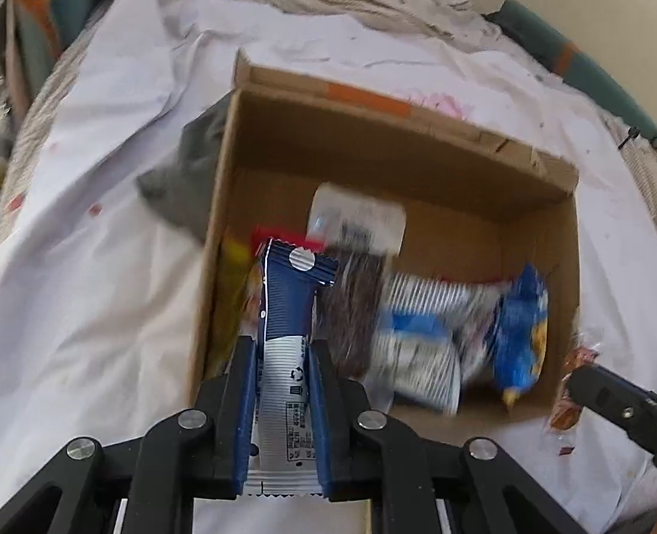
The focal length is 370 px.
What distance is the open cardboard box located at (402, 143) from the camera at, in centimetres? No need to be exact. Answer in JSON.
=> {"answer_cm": 24}
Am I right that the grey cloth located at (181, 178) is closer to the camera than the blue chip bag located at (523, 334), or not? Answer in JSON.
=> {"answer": false}
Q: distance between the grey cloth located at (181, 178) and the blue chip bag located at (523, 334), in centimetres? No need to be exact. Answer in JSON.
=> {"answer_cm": 30}
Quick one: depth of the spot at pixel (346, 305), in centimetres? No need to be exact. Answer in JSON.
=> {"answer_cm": 24}
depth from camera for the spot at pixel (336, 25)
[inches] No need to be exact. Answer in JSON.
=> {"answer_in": 26}
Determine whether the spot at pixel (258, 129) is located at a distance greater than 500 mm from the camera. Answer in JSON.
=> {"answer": false}
